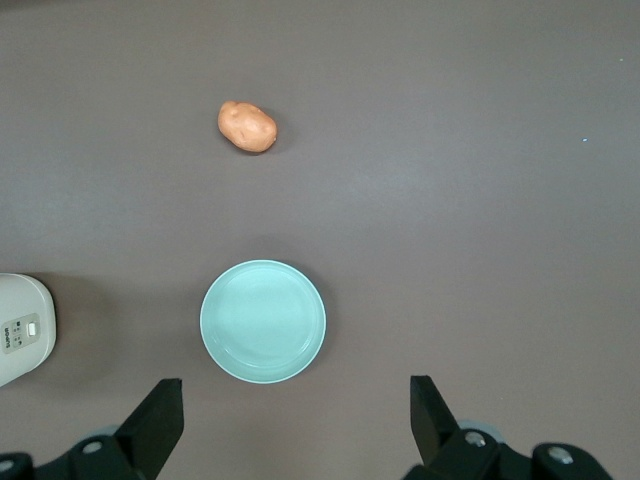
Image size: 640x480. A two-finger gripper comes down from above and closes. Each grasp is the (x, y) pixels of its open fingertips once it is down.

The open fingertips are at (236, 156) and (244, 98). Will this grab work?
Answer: Yes

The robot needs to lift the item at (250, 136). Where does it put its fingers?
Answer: [[237, 154], [259, 103]]

